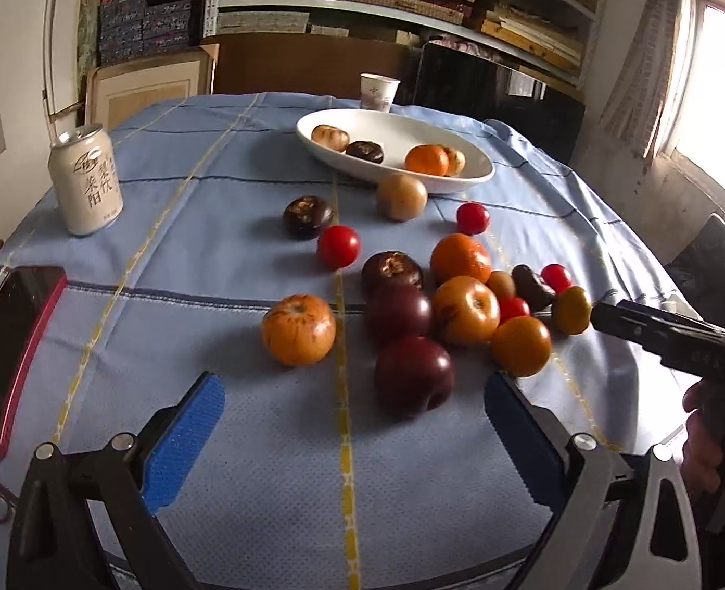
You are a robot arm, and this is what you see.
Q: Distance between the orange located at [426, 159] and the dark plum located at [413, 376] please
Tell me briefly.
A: Close to 25.2 centimeters.
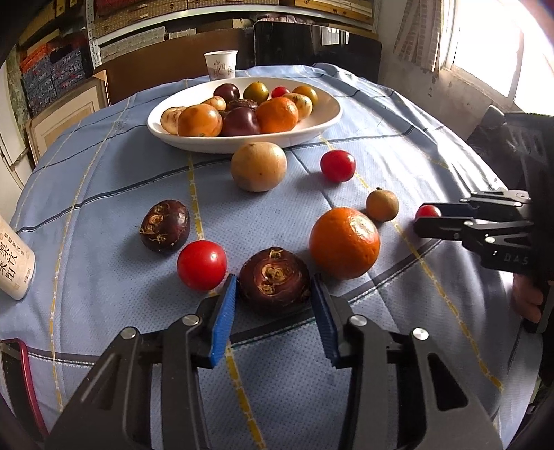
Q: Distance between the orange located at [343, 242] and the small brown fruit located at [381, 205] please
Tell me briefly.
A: Close to 7.0 centimeters.
